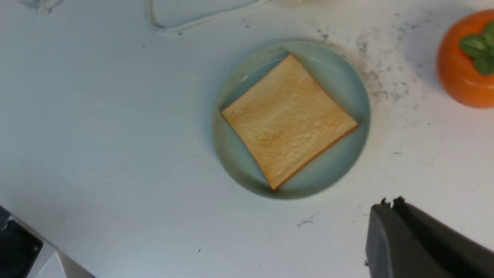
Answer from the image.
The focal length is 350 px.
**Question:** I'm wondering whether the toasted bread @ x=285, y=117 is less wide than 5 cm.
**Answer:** no

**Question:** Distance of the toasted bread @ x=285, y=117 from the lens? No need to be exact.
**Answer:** ~38 cm

